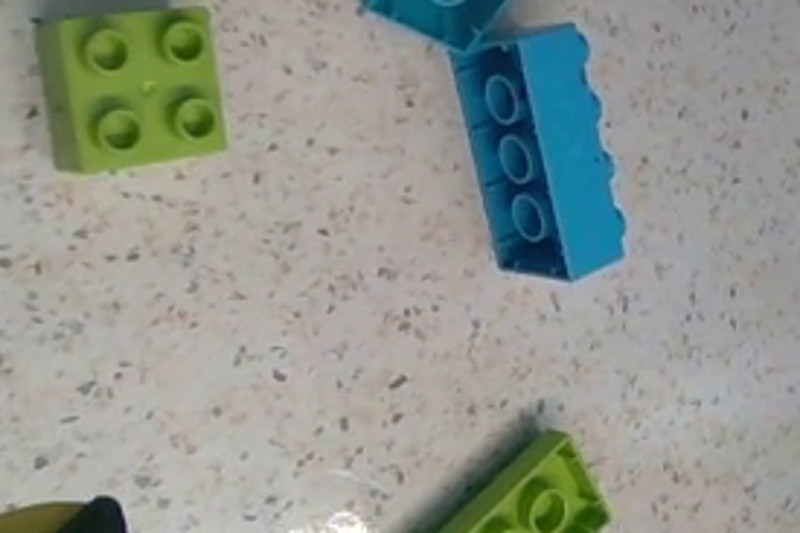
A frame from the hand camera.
[INFO] the blue brick at (528, 106) long side (mm): 62
[INFO] the small green brick at (135, 91) span across (mm): 34
[INFO] the blue brick at (528, 106) depth from viewpoint (mm): 286
[INFO] the small green brick at (135, 91) depth (from camera) (mm): 233
